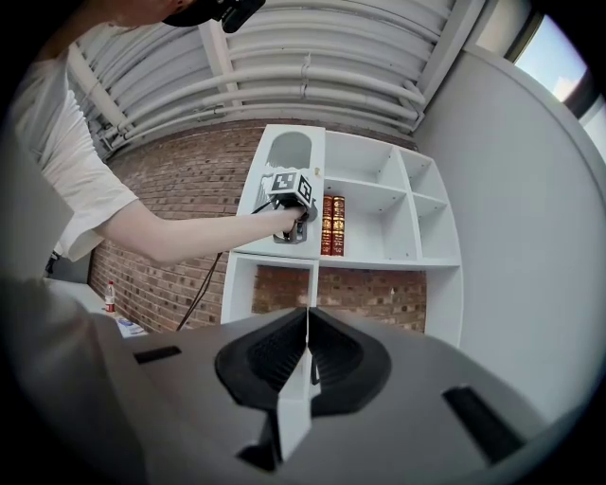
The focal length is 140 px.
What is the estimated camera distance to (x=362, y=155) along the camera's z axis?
2.392 feet

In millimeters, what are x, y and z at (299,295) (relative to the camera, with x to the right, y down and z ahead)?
(-31, 279, 687)

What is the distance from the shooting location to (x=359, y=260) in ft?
1.549

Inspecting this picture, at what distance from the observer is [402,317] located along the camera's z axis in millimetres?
681

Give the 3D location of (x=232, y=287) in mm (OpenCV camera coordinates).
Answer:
(-232, 152, 411)

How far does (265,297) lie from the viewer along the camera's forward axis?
677 mm

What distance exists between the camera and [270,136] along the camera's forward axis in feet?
1.884

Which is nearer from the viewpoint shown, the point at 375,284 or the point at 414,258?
the point at 414,258

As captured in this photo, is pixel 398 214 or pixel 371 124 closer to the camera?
pixel 398 214

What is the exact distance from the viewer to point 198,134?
105.5cm

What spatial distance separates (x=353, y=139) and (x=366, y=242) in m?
0.552

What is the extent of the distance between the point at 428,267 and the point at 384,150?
0.656 m

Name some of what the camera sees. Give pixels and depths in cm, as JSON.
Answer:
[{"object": "door", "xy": [283, 167], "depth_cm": 52.9}]

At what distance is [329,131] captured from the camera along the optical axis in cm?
62.8

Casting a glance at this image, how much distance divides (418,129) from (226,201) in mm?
1888

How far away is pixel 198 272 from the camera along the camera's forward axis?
0.708m

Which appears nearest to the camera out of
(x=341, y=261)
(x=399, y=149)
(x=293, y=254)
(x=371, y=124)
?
(x=293, y=254)

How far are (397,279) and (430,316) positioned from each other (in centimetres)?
31.7
